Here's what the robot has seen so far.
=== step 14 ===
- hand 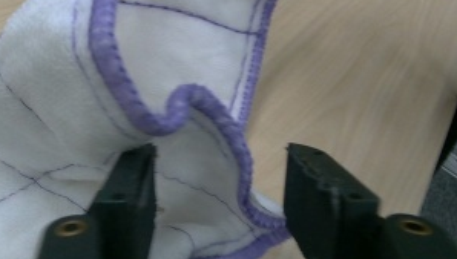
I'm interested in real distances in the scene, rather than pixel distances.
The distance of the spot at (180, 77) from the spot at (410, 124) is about sixteen centimetres.
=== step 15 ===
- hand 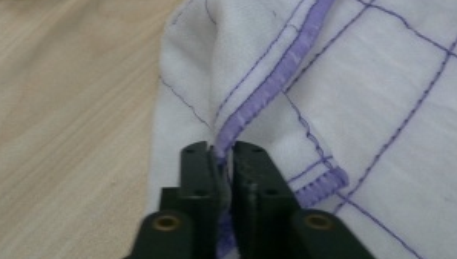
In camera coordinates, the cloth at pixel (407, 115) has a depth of fifteen centimetres.
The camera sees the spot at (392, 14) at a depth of seventeen centimetres.
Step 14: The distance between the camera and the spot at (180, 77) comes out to thirteen centimetres.
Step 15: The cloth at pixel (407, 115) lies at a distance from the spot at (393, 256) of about six centimetres.
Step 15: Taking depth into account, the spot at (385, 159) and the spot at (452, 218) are three centimetres apart.
